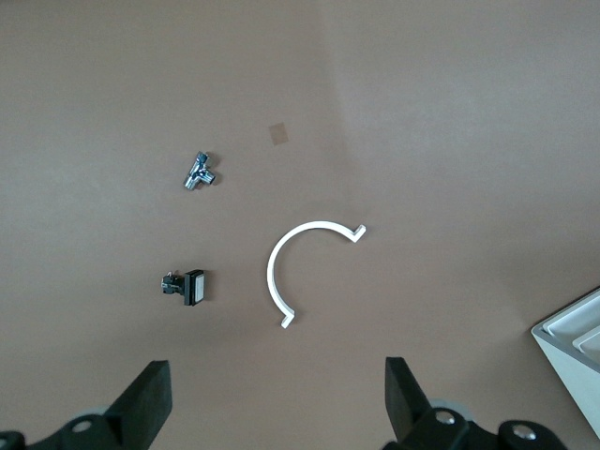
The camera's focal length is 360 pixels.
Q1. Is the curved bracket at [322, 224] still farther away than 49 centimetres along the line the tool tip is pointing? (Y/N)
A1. N

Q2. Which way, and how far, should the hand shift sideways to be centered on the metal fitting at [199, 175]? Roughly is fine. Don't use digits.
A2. Fifteen centimetres to the left

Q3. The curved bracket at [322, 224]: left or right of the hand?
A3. Right

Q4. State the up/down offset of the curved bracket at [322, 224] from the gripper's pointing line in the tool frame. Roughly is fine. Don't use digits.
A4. Three centimetres up

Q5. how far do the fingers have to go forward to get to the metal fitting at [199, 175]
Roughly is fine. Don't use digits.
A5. Thirty-nine centimetres

